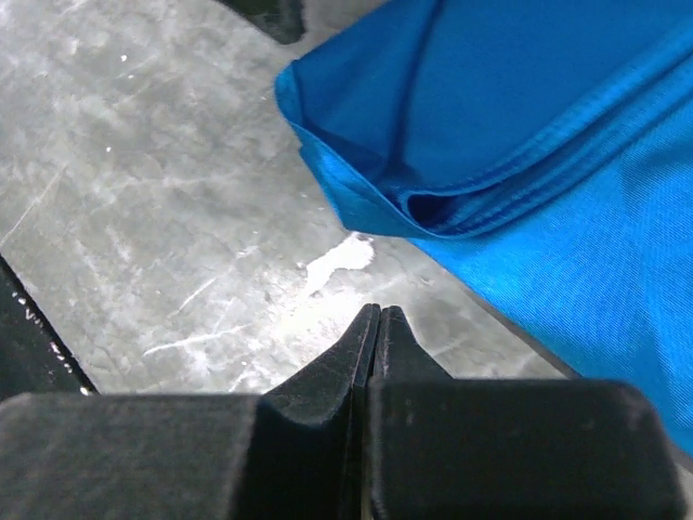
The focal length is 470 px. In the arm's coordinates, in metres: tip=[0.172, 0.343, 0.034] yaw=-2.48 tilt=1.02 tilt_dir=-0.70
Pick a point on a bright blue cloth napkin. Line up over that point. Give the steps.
Bright blue cloth napkin: at (595, 145)
Going straight down, the gripper lands at: (400, 316)
Gap right in the image ≈ 0.065 m
Gap up in the image ≈ 0.054 m
Image right, in the arm's axes = (cos(yaw), sin(yaw)) = (cos(-2.48), sin(-2.48)) = (-0.789, -0.614)
Image up, in the arm's axes = (-sin(yaw), cos(yaw)) = (0.614, -0.789)
Move = gap right * image right + gap up * image up = 0.065 * (-0.789, -0.614) + 0.054 * (0.614, -0.789) = (-0.018, -0.083) m
Target = tip + move = (0.172, 0.343) + (-0.018, -0.083) = (0.154, 0.260) m
Distance to move = sqrt((-0.018)^2 + (-0.083)^2) = 0.085 m
Lined up before the move (within 0.02 m)? 0.085 >= 0.02, so no
